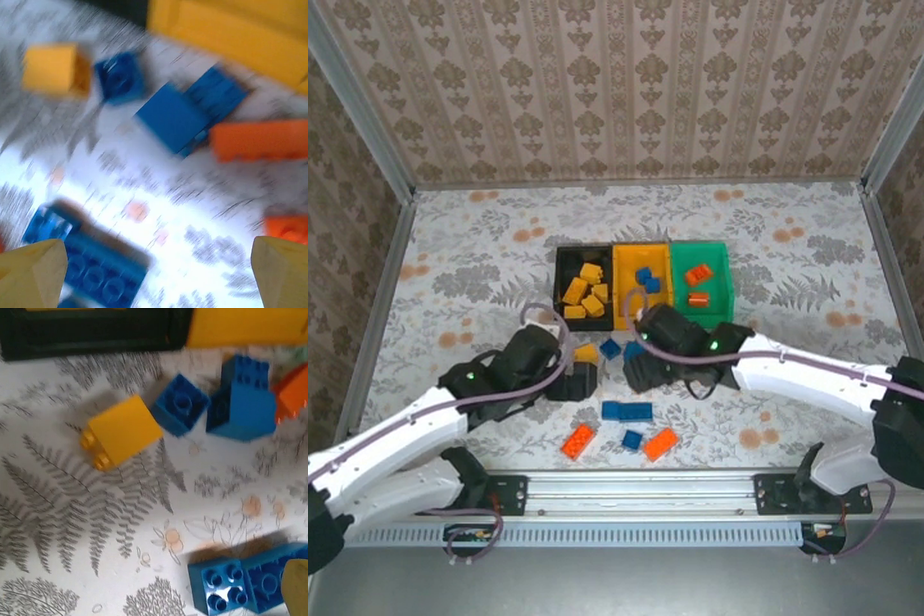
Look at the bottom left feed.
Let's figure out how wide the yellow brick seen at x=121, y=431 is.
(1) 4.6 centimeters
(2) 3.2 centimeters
2
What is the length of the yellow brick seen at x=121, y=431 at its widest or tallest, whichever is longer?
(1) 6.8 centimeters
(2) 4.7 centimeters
2
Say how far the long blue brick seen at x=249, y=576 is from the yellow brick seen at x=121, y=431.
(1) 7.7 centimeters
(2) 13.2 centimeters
2
